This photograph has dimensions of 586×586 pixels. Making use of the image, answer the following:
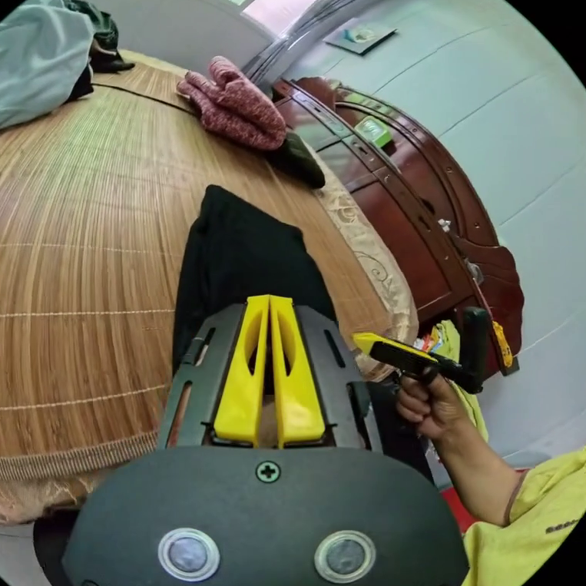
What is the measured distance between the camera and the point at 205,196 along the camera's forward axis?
30.2cm

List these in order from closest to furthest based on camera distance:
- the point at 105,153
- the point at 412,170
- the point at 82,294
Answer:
the point at 82,294
the point at 105,153
the point at 412,170

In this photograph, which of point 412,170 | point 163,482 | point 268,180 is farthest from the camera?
point 412,170

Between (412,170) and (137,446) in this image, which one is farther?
(412,170)

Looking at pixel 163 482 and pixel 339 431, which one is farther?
pixel 339 431

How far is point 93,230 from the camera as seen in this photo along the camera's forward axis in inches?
6.21

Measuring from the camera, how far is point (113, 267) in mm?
162

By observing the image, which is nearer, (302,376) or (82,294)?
(302,376)

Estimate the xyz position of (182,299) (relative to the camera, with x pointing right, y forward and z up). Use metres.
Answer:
(-0.109, 0.198, -0.006)

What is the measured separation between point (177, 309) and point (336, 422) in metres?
0.18

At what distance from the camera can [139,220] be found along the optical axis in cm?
21.0

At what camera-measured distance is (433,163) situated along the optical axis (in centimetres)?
91.7

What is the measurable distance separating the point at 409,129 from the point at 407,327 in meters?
1.14

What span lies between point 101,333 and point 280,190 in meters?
0.60

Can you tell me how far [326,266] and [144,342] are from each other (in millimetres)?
446

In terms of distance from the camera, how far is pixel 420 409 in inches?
8.96

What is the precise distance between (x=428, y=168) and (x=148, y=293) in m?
1.31

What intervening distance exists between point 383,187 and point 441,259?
41.5 centimetres

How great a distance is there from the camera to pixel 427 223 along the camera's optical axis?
83.1cm

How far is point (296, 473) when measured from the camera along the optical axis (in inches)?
1.72

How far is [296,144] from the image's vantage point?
814 mm

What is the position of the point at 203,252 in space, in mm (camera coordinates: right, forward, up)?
(-102, 233, 48)

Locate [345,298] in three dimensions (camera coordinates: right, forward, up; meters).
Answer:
(0.126, 0.512, -0.012)
